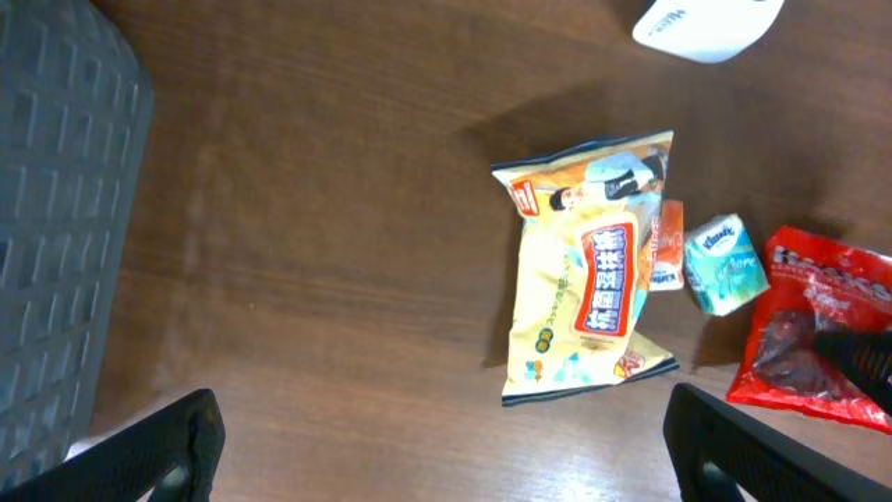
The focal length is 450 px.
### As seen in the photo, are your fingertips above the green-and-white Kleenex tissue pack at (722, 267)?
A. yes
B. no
B

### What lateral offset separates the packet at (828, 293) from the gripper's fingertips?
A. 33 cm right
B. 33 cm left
A

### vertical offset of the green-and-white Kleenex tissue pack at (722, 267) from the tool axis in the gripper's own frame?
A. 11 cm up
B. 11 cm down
B

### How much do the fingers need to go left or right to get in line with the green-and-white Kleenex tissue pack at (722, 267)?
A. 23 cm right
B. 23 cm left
A

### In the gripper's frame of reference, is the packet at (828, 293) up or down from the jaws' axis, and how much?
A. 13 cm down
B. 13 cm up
A

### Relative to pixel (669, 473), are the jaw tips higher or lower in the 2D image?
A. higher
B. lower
A

